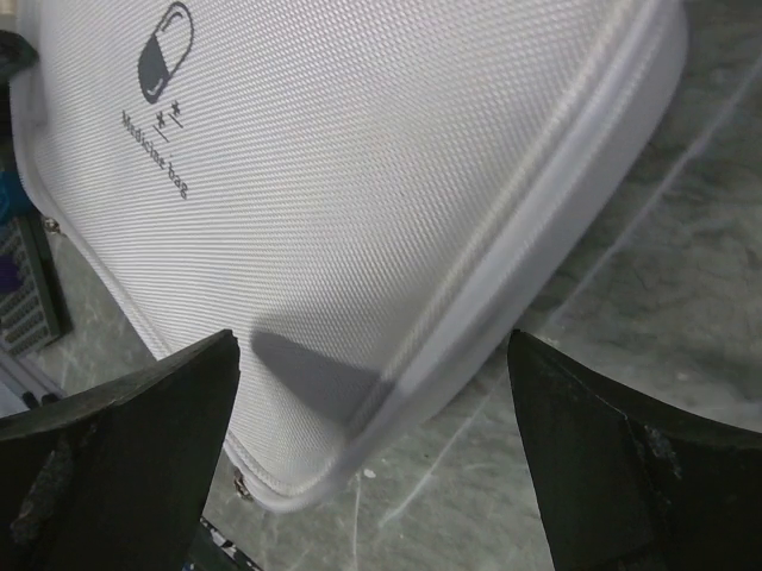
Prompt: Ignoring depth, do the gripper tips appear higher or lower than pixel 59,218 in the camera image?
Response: The gripper tips are lower in the camera image.

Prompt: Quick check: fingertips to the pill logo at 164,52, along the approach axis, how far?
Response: 7.5 centimeters more.

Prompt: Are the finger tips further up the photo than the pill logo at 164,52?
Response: No.

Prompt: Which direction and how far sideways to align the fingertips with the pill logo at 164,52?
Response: About 7.0 centimeters left.

